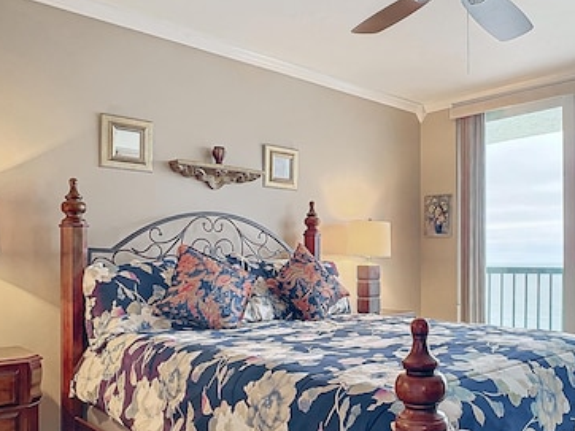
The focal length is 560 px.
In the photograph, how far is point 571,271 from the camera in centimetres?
413

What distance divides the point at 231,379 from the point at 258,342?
0.48 metres

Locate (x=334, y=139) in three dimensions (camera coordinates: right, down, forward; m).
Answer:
(0.40, -0.62, 4.66)

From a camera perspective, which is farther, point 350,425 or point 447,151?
point 447,151

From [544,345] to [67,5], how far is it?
10.0 feet

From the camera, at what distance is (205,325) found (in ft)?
9.63

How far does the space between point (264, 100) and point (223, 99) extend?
353mm

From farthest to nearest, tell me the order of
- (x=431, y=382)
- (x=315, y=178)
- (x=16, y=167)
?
(x=315, y=178) > (x=16, y=167) > (x=431, y=382)

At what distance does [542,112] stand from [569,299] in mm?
1566

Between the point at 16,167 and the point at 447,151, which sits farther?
the point at 447,151

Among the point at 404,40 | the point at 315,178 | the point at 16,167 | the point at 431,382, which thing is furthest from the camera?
the point at 315,178

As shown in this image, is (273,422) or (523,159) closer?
(273,422)

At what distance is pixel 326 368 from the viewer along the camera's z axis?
181cm

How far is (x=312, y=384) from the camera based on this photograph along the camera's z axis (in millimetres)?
1658

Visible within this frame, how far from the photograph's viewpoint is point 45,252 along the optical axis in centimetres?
323

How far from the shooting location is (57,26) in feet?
11.0

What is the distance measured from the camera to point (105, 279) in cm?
303

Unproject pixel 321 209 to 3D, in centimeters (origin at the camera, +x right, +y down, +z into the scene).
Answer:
(29, -5, 453)

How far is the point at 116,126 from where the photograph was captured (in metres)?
3.51

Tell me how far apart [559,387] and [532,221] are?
288 centimetres

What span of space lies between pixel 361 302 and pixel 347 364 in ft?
8.52

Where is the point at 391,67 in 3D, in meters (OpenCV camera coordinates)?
(0.81, -1.13, 4.32)

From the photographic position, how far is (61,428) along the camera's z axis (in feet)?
10.4
